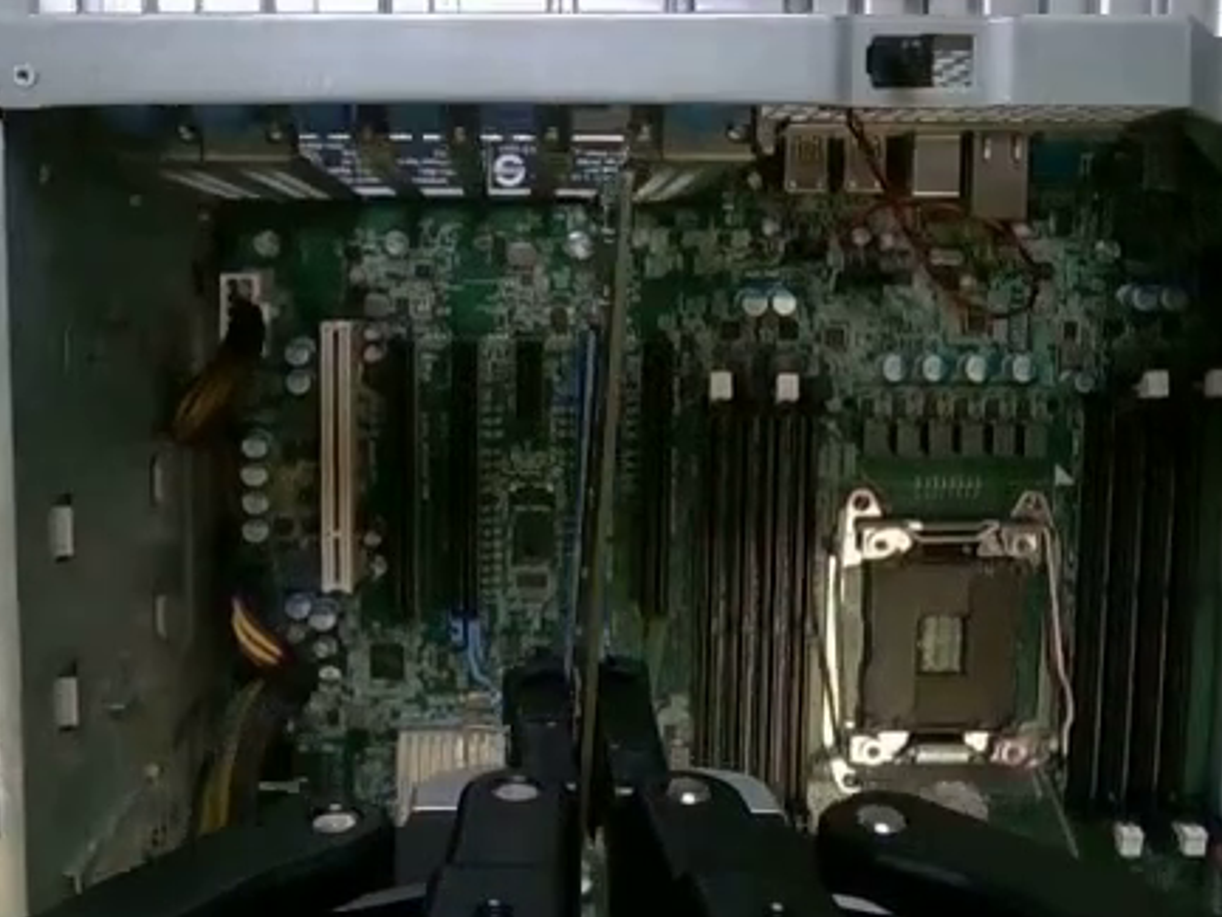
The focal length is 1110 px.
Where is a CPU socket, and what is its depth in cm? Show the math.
Position in the image: (927, 599)
Endpoints: (934, 520), (934, 763)
Apparent size = 763 − 520 = 243 px
Actual size ≈ 8.1 cm
Depth = focal length × actual size / apparent size = 1110 × 8.1 / 243 = 37.0 cm
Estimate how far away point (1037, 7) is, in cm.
37.0
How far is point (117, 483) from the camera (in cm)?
27.7
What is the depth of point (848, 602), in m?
0.36
